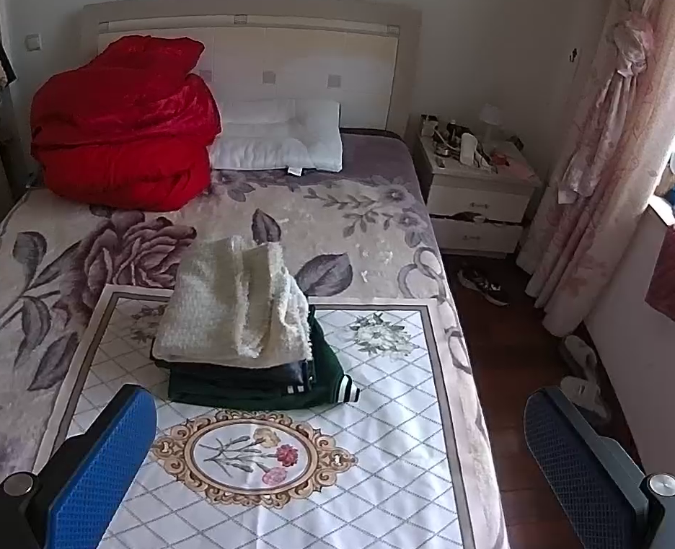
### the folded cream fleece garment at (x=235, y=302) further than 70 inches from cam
nope

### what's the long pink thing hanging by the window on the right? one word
curtain

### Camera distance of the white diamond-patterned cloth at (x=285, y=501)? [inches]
approximately 34.4 inches

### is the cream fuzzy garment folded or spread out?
it's folded.

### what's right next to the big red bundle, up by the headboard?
a white pillow

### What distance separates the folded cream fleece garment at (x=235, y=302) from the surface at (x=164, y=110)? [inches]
approximately 39.0 inches

